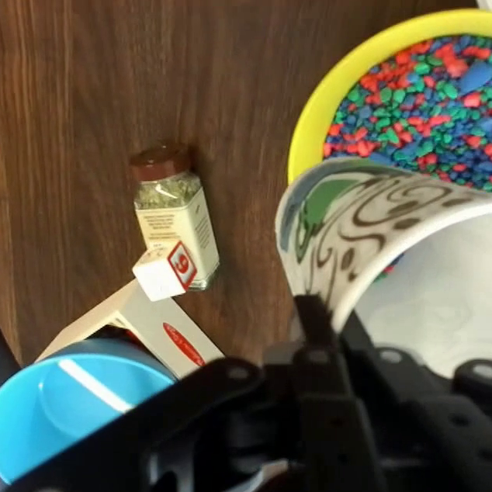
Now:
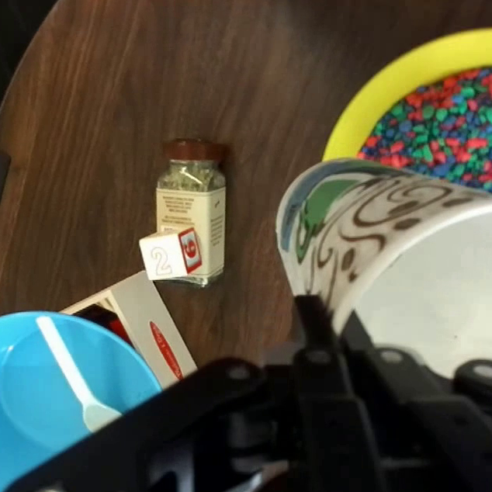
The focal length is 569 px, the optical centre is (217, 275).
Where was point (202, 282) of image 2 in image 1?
[201, 286]
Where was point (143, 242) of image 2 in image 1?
[136, 268]
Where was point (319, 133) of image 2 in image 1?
[281, 120]
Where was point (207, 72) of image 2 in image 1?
[155, 76]
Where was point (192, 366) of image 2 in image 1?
[212, 349]
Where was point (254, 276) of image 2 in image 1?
[250, 261]
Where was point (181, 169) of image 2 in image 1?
[155, 187]
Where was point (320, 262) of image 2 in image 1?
moved
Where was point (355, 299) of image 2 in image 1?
moved
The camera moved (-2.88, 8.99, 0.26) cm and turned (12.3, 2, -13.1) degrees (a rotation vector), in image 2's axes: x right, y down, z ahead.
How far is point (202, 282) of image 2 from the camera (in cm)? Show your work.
Same point in image 1: (201, 286)
Lens distortion: small
Corrected for the turn = (201, 286) rotated by (-12.3, -2, 13.1) degrees = (164, 403)
Parallax in y = 403 − 282 = 121 px
Pixels from centre = 403 − 275 = 128 px
Depth = (focal length × move down − pixels from centre × move ahead) ÷ parallax = (569 × 8.99 − 128 × 0.26) ÷ 121 = (5115.31 − 33.28) ÷ 121 = 5082.03 ÷ 121 = 42.0 cm
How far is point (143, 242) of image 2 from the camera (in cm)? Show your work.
Same point in image 1: (136, 268)
Lens distortion: small
Corrected for the turn = (136, 268) rotated by (-12.3, -2, 13.1) degrees = (104, 370)
Parallax in y = 370 − 242 = 128 px
Pixels from centre = 370 − 275 = 95 px
Depth = (focal length × move down − pixels from centre × move ahead) ÷ parallax = (569 × 8.99 − 95 × 0.26) ÷ 128 = (5115.31 − 24.7) ÷ 128 = 5090.61 ÷ 128 = 39.8 cm
